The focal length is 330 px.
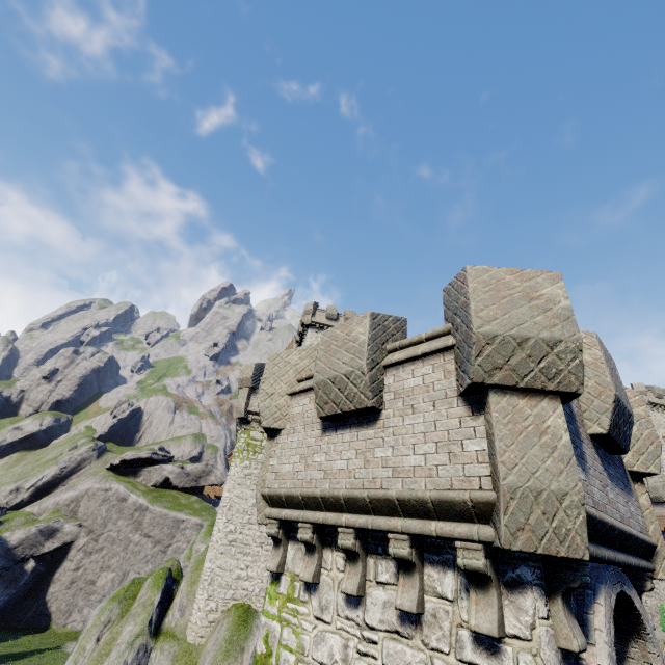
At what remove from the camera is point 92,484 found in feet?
173

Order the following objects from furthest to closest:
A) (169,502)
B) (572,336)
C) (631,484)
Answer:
1. (169,502)
2. (631,484)
3. (572,336)

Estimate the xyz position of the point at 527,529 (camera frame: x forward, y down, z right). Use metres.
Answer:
(3.54, 2.09, 2.07)

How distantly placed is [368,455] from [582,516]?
276cm

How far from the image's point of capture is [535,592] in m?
3.62

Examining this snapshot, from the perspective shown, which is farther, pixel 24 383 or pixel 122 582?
pixel 24 383

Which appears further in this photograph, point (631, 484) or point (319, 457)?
point (631, 484)

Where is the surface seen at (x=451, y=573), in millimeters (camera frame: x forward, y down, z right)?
(4211, 3046, 1507)

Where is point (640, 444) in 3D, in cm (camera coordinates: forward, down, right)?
(705, 237, 654)

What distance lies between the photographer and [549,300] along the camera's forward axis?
453 centimetres

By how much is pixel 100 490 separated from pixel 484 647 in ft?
210

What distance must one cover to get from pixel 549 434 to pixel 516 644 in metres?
2.20

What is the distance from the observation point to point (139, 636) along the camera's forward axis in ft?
52.7

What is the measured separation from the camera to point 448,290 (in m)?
5.73

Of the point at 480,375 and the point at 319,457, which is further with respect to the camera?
the point at 319,457

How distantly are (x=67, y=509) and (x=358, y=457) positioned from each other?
6575 cm

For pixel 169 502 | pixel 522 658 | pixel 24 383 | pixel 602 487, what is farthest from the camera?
pixel 24 383

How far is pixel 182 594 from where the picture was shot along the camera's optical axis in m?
19.2

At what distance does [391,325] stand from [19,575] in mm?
64142

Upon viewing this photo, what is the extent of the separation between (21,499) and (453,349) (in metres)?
74.9

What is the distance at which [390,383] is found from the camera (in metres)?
5.70

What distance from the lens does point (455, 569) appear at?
13.8 ft

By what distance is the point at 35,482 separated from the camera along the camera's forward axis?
180ft
